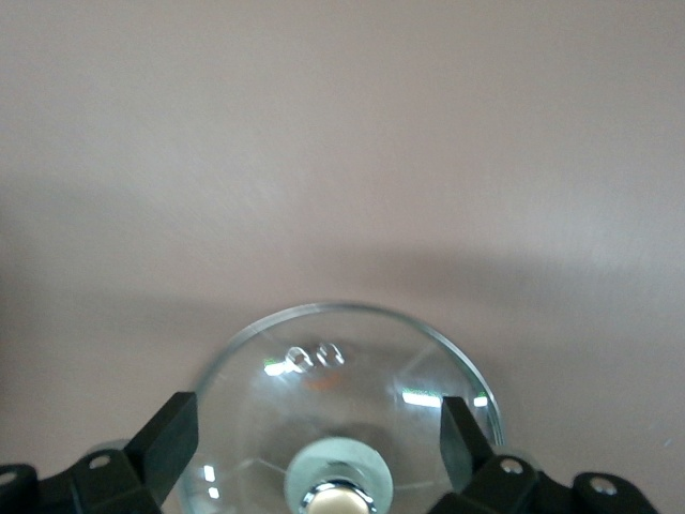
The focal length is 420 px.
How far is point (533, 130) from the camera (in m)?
0.288
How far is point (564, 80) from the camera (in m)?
0.285
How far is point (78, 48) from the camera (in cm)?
28.1
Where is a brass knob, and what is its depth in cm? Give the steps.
Position in the image: (340, 498)
Edge pixels: (311, 500), (364, 500)
Apparent size = 364 - 311 = 53 px
True size ≈ 3.2 cm
Depth = focal length × true size / apparent size = 420 × 3.2 / 53 = 25.4 cm
